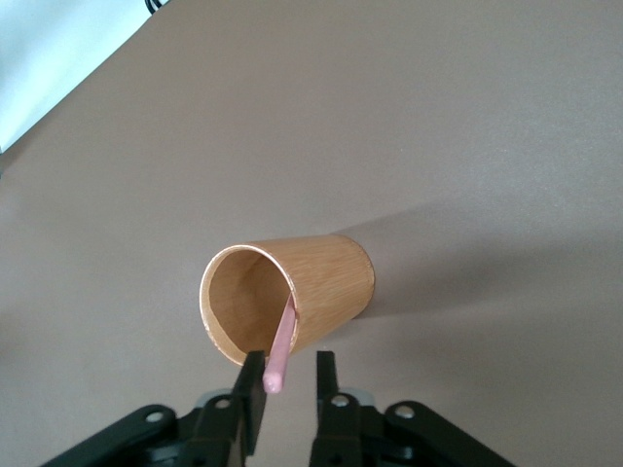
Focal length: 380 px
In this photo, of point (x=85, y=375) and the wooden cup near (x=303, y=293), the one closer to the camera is the wooden cup near (x=303, y=293).
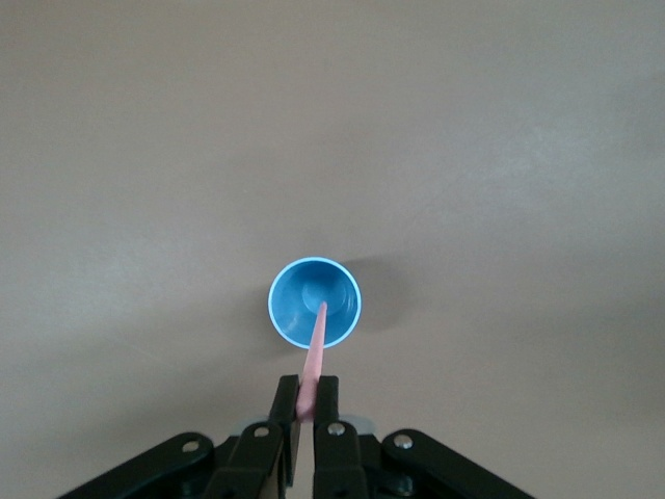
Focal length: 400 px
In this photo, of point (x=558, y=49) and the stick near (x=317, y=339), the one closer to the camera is the stick near (x=317, y=339).
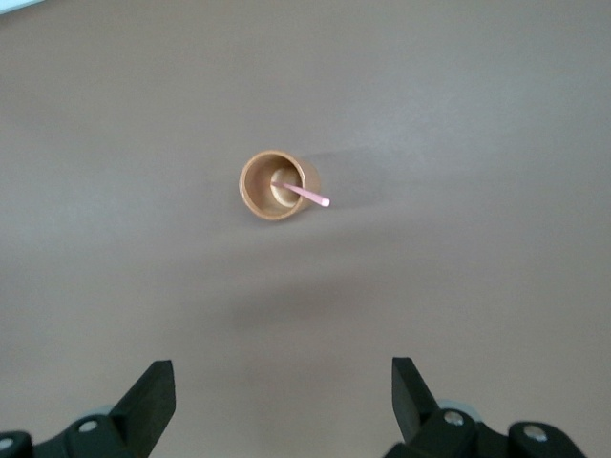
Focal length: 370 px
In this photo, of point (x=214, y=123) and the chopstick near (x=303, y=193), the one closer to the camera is the chopstick near (x=303, y=193).
